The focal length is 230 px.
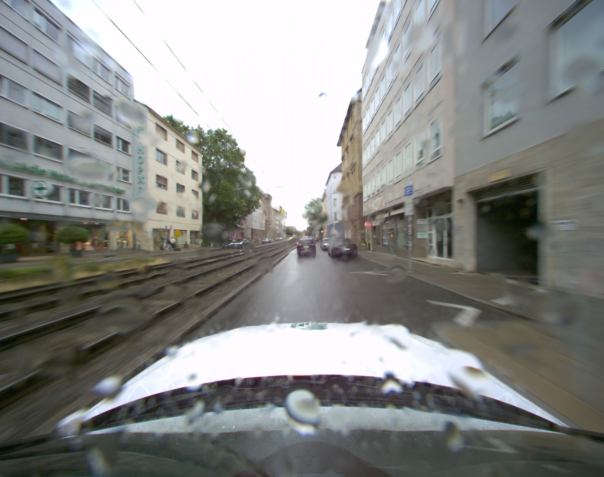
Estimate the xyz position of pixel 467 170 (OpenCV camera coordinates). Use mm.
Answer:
(6139, -2503, 8618)

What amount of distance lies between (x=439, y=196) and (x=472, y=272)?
4.14 metres

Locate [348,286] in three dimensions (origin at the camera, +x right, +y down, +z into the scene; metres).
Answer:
(1.29, 1.50, 6.99)

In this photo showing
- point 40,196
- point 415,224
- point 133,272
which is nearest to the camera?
point 133,272

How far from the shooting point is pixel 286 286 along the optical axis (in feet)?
23.4

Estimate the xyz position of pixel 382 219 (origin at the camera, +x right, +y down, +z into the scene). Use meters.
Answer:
(6.52, -1.49, 19.26)

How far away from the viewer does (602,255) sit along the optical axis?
466 cm

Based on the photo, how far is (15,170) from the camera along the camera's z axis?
50.9 feet

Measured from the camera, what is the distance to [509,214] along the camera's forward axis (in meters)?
9.11

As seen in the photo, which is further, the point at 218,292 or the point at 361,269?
the point at 361,269

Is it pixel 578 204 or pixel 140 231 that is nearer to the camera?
pixel 578 204

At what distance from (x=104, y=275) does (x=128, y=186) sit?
21591 mm

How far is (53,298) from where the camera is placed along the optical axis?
6.14m

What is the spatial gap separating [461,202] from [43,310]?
1272cm

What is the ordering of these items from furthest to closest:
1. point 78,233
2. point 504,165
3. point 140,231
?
point 140,231, point 78,233, point 504,165

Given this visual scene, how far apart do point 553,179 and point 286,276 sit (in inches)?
323

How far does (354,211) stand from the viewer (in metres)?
29.3

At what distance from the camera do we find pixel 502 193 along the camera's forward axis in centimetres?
910

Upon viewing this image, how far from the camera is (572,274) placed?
519cm

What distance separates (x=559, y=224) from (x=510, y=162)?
2.30 meters

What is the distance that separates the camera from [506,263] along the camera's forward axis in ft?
29.8

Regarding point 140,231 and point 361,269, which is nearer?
point 361,269

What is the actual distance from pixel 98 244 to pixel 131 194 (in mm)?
6644
